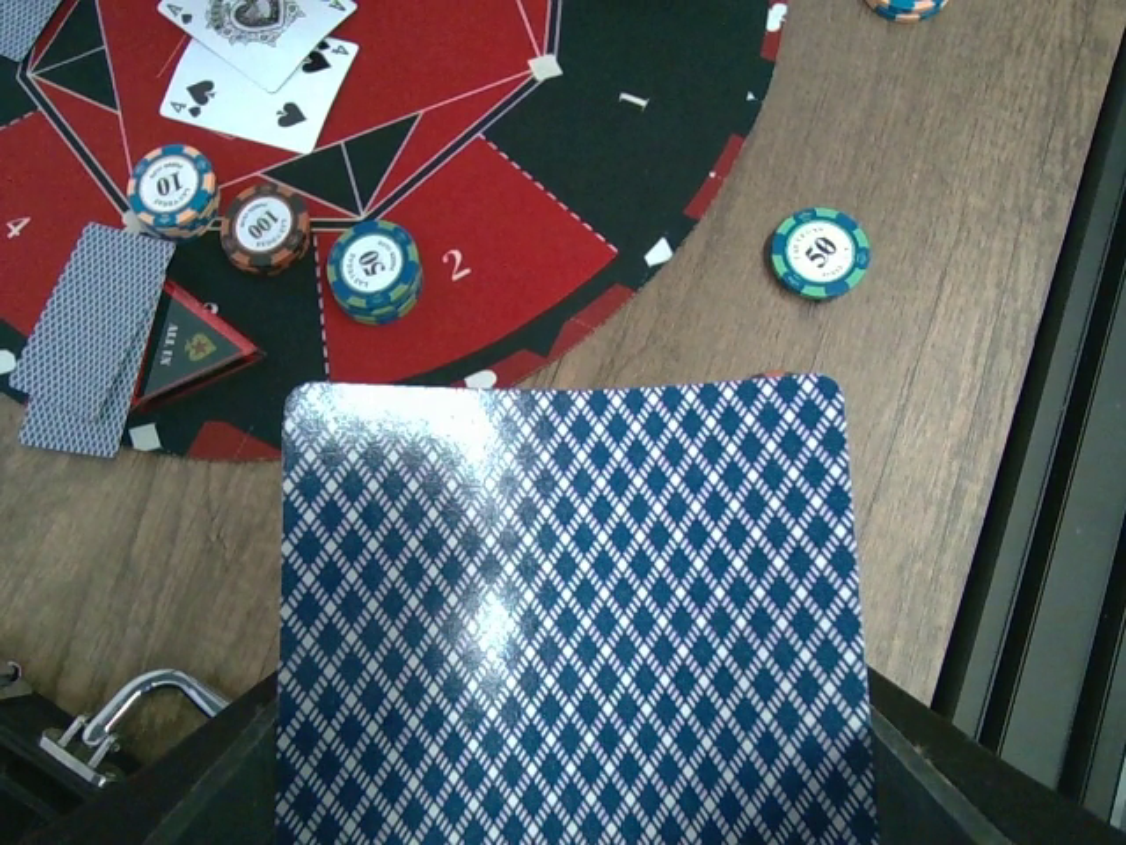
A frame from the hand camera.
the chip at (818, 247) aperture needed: 4.0 centimeters
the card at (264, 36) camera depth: 33.4 centimeters
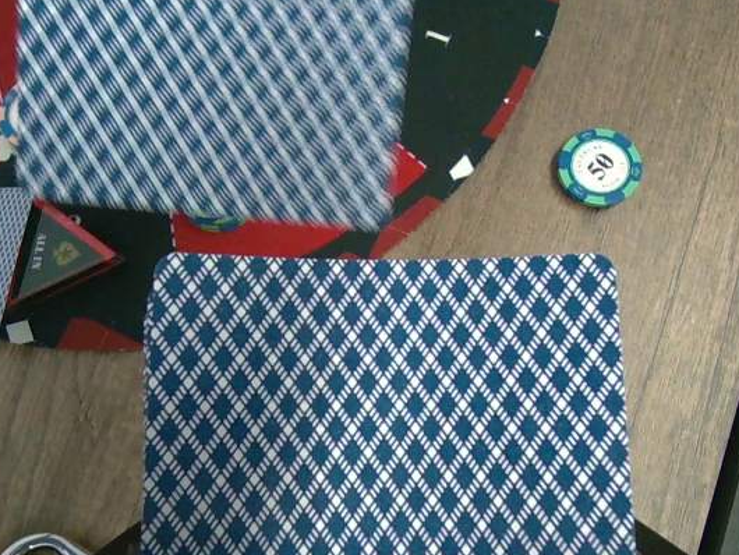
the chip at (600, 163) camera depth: 26.5 centimeters
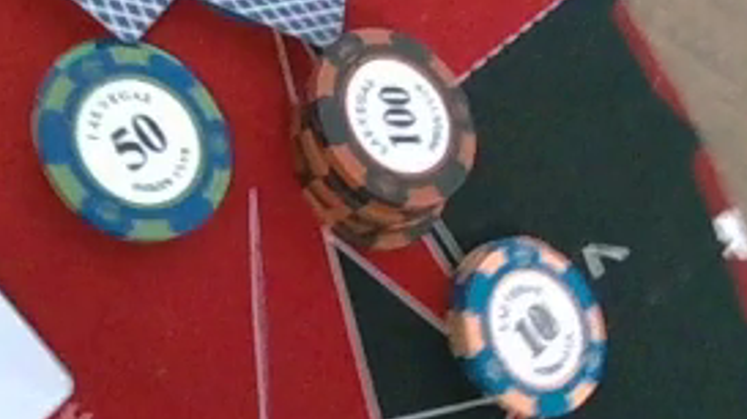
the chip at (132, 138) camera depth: 20.8 centimeters
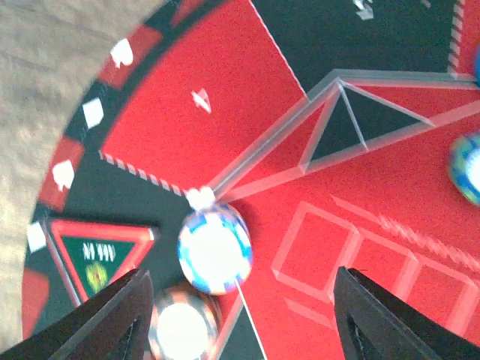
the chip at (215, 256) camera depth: 15.8 centimeters
